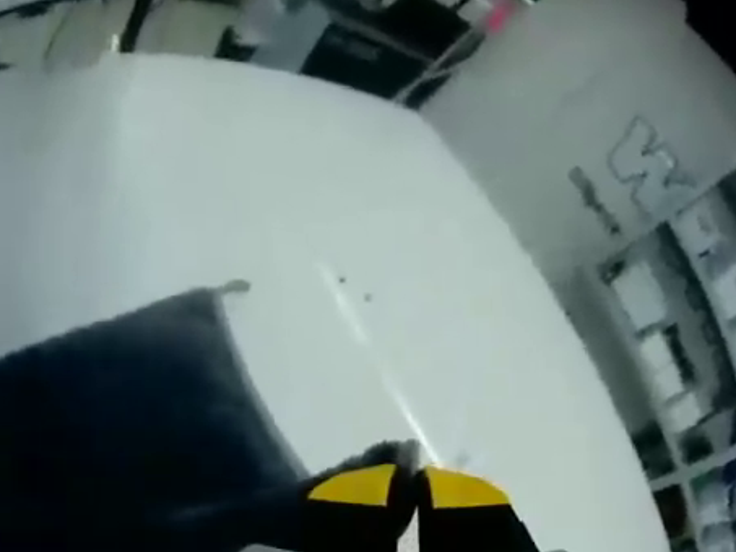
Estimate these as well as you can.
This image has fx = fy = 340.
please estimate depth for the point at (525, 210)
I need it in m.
I'd say 2.270 m.
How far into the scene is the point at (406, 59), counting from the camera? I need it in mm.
It's 2122 mm away.
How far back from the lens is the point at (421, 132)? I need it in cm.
It's about 80.4 cm away.
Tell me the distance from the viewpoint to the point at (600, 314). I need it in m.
The point at (600, 314) sits about 1.937 m away.
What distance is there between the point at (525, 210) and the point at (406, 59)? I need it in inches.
My estimate is 55.1 in.
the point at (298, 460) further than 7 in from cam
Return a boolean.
True
